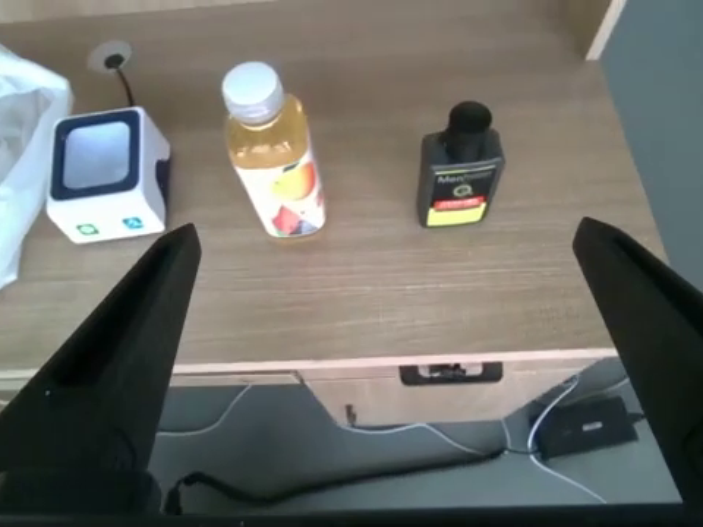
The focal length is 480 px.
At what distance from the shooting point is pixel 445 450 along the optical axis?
3.457ft

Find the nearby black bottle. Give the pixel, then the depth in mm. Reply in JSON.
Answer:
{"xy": [462, 173], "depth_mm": 368}

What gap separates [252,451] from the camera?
1.053 metres

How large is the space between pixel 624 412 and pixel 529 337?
0.821m

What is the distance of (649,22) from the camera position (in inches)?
62.74

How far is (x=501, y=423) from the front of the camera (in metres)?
1.077

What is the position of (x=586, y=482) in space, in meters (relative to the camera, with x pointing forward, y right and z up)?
(1.021, 0.509, -0.475)

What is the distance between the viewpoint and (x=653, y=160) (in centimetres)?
137.1

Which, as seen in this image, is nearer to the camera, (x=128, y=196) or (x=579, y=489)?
(x=128, y=196)

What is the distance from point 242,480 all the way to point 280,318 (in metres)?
0.756

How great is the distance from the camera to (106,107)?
55.3 cm

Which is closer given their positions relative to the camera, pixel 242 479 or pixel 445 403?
pixel 445 403

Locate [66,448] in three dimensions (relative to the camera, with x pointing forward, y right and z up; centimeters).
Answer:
(6.3, -3.9, -2.5)

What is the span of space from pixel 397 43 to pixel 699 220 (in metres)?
1.157

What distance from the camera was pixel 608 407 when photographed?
104.4 centimetres

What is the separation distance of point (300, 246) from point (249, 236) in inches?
2.12

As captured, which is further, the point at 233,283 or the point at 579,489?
the point at 579,489

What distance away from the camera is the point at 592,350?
395 millimetres
